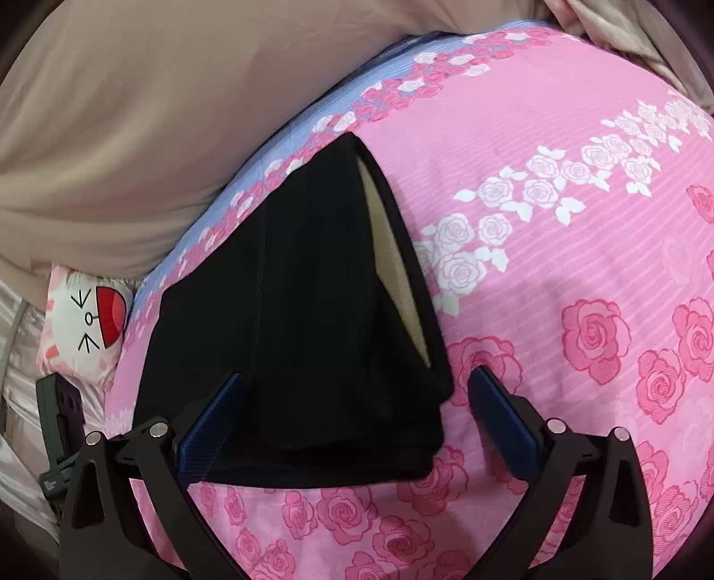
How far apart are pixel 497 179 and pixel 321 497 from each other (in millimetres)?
178

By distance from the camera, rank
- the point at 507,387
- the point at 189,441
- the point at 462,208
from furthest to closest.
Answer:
1. the point at 462,208
2. the point at 507,387
3. the point at 189,441

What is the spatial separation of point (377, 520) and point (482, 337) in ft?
0.280

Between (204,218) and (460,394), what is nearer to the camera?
(460,394)

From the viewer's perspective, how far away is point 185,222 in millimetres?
456

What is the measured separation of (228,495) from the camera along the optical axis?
12.4 centimetres

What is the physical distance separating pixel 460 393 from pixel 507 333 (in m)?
0.029

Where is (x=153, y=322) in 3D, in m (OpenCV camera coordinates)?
(-0.352, 0.054, 0.390)

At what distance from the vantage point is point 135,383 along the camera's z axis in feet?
1.080

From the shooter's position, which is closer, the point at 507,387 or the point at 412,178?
the point at 507,387

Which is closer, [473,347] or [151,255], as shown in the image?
[473,347]

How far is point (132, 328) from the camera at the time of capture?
51.3 centimetres

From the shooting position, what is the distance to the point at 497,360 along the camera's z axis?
0.299ft

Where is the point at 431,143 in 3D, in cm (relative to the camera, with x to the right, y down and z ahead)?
(5.3, -10.4, 17.1)

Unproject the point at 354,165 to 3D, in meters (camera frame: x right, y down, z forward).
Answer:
(-0.001, -0.063, 0.129)

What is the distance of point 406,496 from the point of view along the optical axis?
0.083m

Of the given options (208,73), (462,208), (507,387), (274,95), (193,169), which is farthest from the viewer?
(193,169)

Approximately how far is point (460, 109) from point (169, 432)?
0.256 meters

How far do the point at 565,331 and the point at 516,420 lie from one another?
0.039m

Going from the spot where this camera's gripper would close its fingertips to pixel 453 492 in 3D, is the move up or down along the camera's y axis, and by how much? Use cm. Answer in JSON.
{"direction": "down", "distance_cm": 3.4}

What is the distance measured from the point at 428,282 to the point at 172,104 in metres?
0.349

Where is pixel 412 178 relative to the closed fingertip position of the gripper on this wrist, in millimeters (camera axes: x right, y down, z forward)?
(35, -108, 35)

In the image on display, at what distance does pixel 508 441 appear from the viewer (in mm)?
66

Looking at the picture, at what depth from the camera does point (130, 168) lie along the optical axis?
0.879 feet

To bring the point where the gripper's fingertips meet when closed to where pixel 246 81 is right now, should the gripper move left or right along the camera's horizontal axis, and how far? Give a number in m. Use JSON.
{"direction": "left", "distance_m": 0.130}

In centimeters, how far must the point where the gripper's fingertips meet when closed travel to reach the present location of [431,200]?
9.8

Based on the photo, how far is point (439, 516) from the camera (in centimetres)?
7.2
